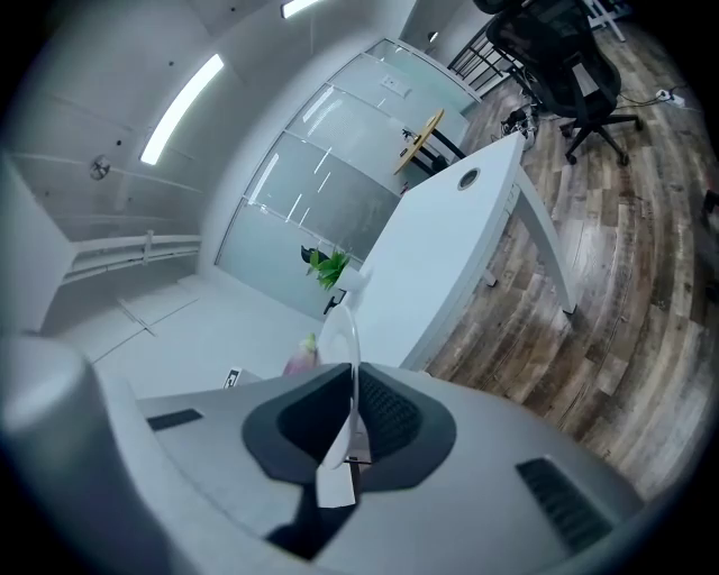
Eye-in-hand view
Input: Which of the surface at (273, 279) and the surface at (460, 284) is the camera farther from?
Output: the surface at (273, 279)
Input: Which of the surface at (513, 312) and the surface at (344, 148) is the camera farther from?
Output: the surface at (344, 148)
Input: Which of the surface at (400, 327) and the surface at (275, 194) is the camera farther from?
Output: the surface at (275, 194)
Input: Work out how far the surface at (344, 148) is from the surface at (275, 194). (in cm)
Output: approximately 112.8cm
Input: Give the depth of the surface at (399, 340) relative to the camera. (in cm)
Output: approximately 29.0cm
